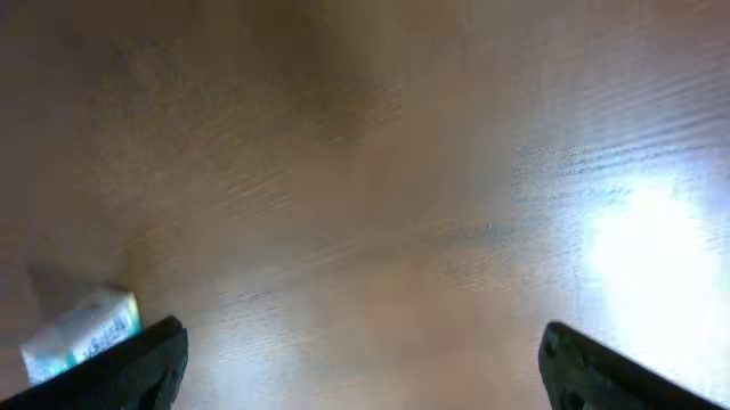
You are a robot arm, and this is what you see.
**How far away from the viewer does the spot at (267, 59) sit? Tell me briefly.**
Measured from the camera, the spot at (267, 59) is 15.6 centimetres away.

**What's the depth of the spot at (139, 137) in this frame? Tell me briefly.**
The spot at (139, 137) is at a depth of 18.0 centimetres.

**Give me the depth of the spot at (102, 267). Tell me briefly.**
The spot at (102, 267) appears at a camera distance of 21.9 centimetres.

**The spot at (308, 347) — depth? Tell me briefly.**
In camera coordinates, the spot at (308, 347) has a depth of 22.3 centimetres.

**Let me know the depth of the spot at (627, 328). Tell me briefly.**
The spot at (627, 328) has a depth from the camera of 18.7 centimetres.

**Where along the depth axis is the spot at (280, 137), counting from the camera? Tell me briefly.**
In this image, the depth of the spot at (280, 137) is roughly 17.0 centimetres.

